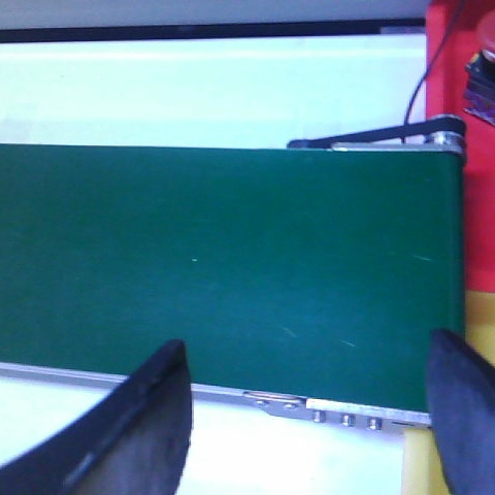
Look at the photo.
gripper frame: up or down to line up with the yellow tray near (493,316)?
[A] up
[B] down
[B]

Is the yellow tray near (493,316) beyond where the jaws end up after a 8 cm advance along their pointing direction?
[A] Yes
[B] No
[A]

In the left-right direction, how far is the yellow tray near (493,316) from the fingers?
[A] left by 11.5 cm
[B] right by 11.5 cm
[B]

